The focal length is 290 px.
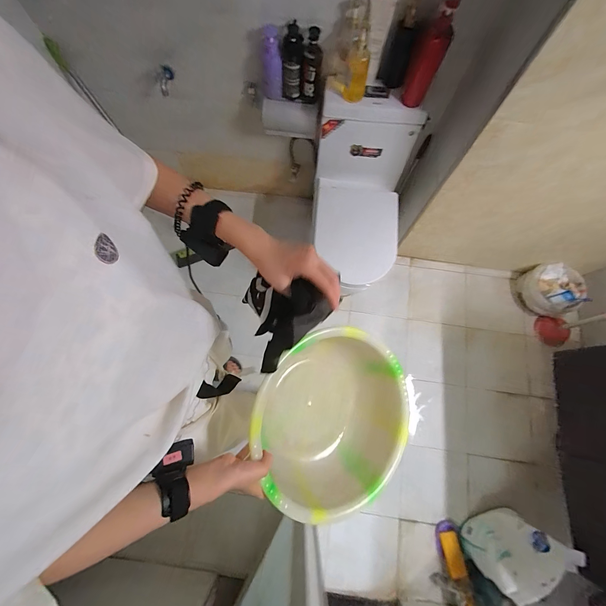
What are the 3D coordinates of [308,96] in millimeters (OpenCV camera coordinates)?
(18, -732, 1032)

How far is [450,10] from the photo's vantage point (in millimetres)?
726

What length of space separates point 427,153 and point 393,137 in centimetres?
26.2

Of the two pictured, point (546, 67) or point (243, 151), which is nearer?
point (546, 67)

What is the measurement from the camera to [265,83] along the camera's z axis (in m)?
1.03

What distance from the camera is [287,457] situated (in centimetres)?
66.5

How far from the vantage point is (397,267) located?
1.60 metres

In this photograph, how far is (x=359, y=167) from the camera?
1.20 m

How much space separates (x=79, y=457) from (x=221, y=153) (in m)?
1.46

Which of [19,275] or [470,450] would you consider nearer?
[19,275]

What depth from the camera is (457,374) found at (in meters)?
1.44

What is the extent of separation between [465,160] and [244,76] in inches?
32.23

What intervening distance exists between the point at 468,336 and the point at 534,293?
0.36 m

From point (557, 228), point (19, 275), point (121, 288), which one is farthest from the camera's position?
point (557, 228)

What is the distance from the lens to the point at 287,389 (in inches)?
28.60

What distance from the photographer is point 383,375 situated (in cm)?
70.0

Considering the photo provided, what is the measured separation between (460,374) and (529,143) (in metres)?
1.02

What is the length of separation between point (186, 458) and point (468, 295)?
155.1 cm

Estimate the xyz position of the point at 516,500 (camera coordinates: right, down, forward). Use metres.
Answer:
(0.907, 0.839, 1.236)

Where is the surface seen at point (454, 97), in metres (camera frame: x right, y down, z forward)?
(0.559, -0.757, 1.073)

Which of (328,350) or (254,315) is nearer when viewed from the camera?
(328,350)

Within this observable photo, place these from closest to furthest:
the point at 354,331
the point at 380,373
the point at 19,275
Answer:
the point at 19,275 → the point at 354,331 → the point at 380,373

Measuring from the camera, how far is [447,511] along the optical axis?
49.42 inches
